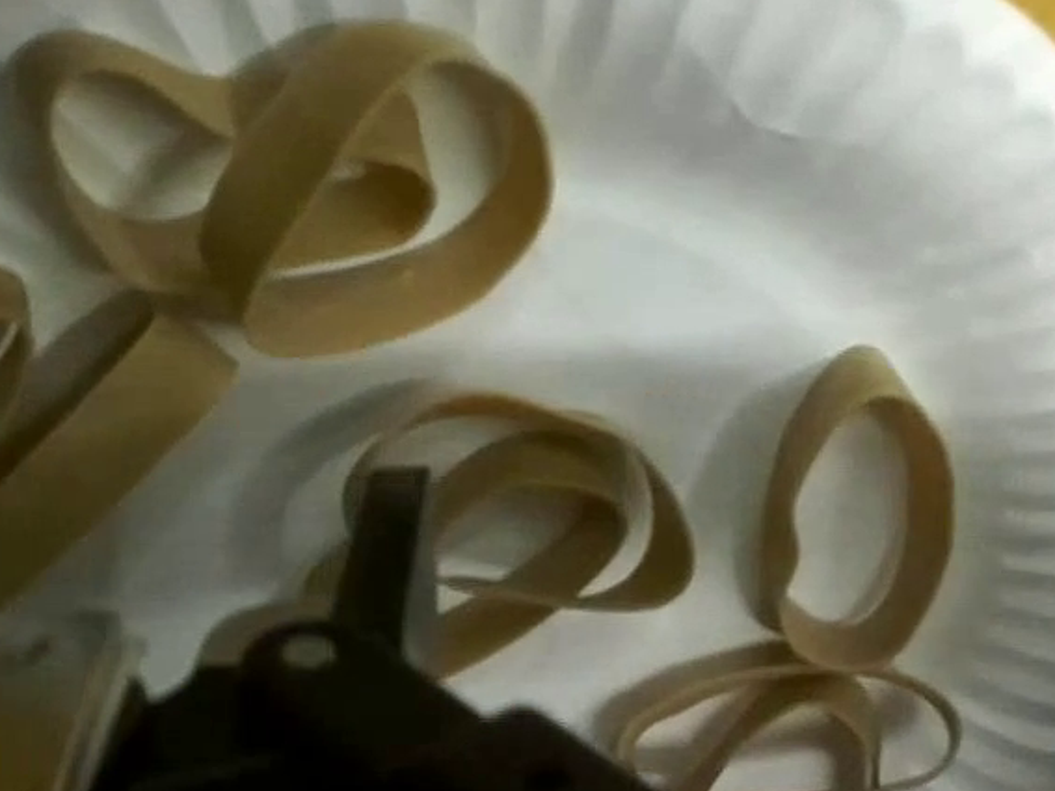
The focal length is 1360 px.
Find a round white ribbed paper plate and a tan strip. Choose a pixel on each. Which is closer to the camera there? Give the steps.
Round white ribbed paper plate: at (860, 179), depth ≈ 18.6 cm
Tan strip: at (843, 644), depth ≈ 22.5 cm
Comparison: 18.6 < 22.5
Closer: round white ribbed paper plate
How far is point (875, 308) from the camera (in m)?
0.197
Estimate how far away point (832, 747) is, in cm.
23.8
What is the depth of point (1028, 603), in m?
0.224
